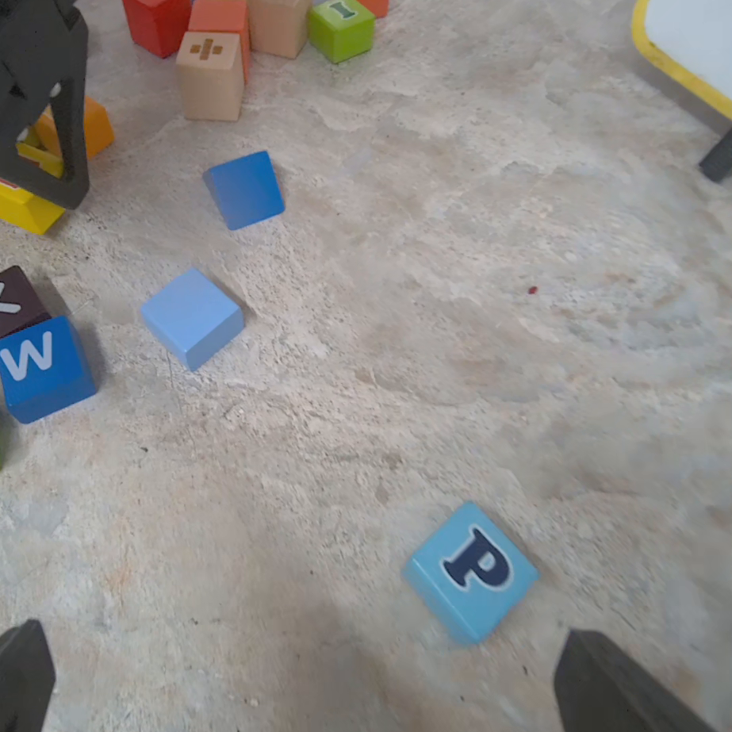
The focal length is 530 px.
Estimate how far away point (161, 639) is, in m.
0.175
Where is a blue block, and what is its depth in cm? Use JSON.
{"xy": [469, 572], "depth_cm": 16.5}
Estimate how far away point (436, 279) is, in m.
0.248
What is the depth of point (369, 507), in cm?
19.6
